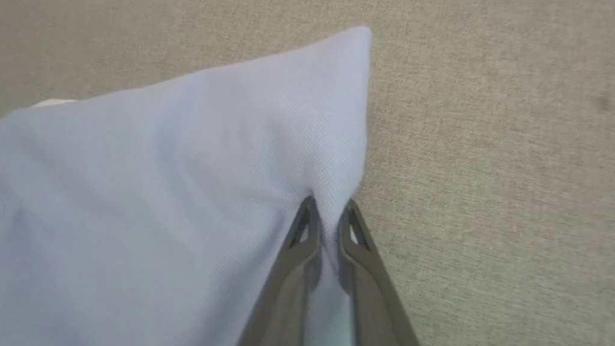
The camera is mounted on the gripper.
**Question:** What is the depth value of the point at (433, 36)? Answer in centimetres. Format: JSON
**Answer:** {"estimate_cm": 17.0}

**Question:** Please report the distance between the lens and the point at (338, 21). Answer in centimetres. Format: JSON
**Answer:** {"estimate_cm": 18.4}

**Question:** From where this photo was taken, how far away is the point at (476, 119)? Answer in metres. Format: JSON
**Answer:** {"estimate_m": 0.152}

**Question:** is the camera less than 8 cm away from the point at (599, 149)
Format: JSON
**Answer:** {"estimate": false}

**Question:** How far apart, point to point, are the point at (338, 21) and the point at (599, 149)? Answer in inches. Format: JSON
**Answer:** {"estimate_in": 6.2}

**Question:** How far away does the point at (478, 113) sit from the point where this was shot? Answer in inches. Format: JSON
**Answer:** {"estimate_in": 6.0}

